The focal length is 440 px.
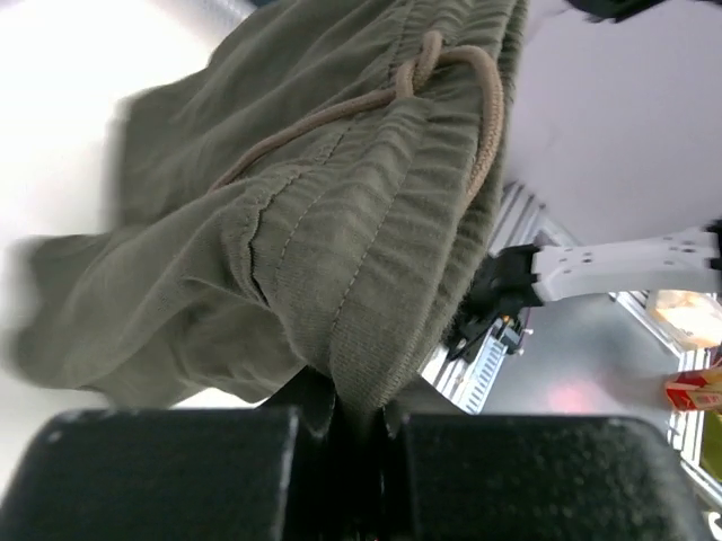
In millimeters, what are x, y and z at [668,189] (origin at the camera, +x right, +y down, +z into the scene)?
(524, -141, 750)

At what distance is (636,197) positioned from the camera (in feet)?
2.593

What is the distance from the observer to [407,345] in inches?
3.44

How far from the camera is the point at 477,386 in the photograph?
2.226 ft

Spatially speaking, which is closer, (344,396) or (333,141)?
(344,396)

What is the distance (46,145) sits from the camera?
0.532 meters

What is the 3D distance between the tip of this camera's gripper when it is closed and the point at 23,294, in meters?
0.478

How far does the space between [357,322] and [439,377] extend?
0.594m

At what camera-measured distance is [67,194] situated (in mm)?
522

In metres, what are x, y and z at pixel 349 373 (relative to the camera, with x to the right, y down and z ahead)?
(-0.003, 0.020, 0.086)

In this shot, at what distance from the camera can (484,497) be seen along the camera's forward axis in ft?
0.102

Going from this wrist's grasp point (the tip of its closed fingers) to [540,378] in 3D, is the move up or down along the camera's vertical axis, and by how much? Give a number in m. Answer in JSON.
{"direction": "down", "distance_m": 0.159}

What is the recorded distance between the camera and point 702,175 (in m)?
0.705

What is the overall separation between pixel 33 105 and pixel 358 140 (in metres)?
0.598

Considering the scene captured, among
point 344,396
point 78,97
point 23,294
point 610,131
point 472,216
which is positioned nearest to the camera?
point 344,396

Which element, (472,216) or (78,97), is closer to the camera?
(472,216)

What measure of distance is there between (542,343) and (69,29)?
85.9 cm

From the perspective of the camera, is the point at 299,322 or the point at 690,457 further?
the point at 690,457

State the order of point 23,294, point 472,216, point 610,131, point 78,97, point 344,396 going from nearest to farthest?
point 344,396, point 472,216, point 23,294, point 78,97, point 610,131

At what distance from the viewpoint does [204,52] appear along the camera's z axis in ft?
2.236

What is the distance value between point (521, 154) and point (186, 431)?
2.993 feet

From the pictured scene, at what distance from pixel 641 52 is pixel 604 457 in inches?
31.08

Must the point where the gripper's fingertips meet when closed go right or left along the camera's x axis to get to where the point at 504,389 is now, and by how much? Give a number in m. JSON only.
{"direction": "right", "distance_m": 0.228}

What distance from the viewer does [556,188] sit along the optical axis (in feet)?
2.837

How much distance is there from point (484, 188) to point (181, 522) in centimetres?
10.6

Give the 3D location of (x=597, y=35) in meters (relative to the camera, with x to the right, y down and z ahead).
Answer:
(0.349, -0.352, 0.651)

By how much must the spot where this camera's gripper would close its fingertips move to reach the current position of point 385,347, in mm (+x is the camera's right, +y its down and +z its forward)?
(6, -3, -63)
